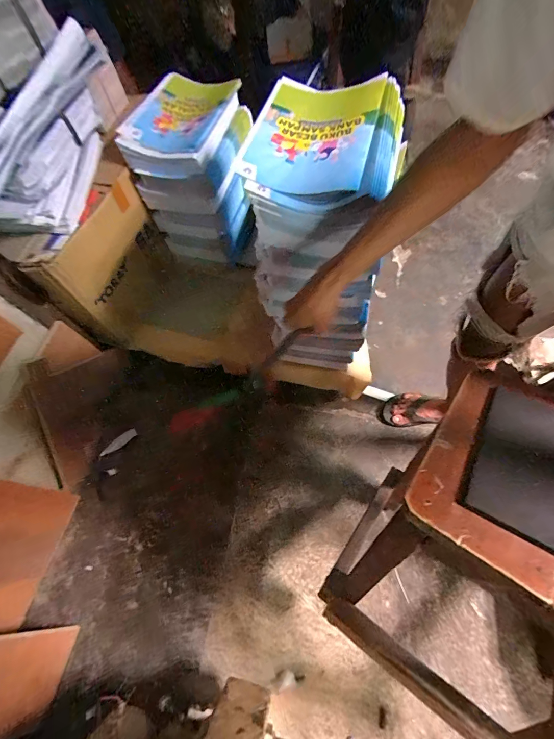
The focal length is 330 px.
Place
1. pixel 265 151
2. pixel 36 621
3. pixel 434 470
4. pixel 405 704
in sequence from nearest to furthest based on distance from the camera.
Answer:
pixel 434 470, pixel 265 151, pixel 405 704, pixel 36 621

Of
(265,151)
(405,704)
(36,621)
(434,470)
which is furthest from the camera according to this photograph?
(36,621)

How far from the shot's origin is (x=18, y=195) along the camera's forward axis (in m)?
0.733

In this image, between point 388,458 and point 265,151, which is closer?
point 265,151

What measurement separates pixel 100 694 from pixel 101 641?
0.110 m

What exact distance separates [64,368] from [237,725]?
967mm

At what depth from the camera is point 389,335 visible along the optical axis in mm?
1198

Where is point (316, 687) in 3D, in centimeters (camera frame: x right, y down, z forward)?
(9.9, 79.1, 81.1)

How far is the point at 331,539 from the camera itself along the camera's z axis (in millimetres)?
949

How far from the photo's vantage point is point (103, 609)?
92.4 cm

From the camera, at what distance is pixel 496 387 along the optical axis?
1.628ft

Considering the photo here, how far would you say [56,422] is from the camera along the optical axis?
40.47 inches

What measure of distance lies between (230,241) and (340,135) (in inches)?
26.36

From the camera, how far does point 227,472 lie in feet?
3.467

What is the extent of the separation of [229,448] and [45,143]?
3.026 feet

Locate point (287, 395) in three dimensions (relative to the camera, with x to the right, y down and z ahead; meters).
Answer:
(0.037, 0.088, 1.110)

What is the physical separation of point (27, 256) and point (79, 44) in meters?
0.518

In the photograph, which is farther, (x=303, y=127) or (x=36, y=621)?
(x=36, y=621)

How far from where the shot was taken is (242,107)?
3.329 feet

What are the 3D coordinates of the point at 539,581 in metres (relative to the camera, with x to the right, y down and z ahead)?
(0.257, 0.207, 0.319)

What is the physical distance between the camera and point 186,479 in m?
1.037

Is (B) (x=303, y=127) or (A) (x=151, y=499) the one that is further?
(A) (x=151, y=499)

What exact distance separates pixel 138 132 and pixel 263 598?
4.404 feet
